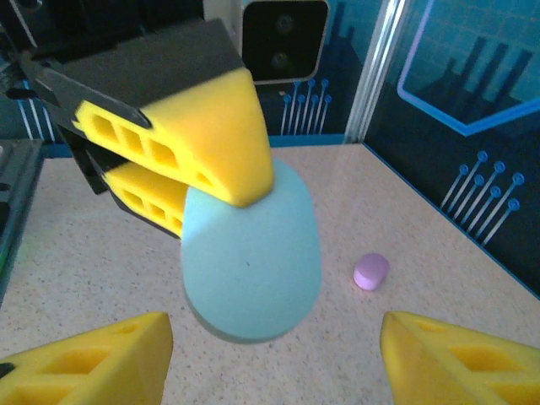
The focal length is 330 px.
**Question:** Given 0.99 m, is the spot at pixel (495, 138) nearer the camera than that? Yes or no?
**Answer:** yes

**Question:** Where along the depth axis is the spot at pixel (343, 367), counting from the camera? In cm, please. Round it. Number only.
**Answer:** 37

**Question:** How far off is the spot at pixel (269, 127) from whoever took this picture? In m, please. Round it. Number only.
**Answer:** 0.82

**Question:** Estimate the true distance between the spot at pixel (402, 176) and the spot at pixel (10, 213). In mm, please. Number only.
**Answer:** 743

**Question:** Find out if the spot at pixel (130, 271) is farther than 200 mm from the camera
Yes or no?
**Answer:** yes

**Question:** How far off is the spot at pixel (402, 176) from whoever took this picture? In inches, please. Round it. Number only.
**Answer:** 30

